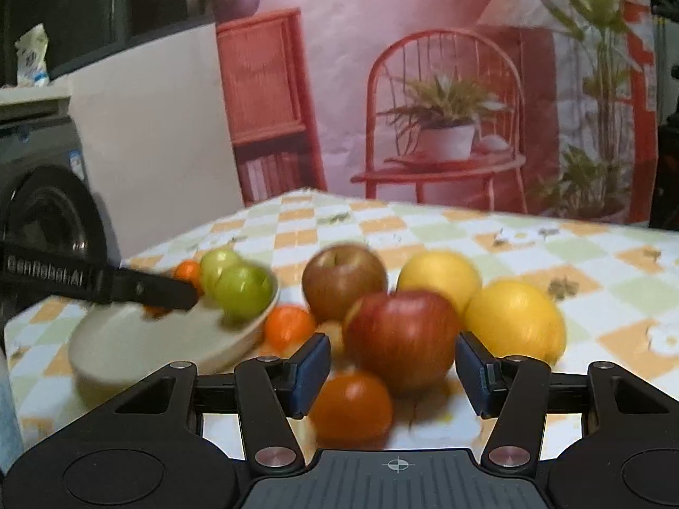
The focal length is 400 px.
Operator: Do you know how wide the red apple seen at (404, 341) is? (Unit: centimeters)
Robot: 5.9cm
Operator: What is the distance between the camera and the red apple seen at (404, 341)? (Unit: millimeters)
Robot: 188mm
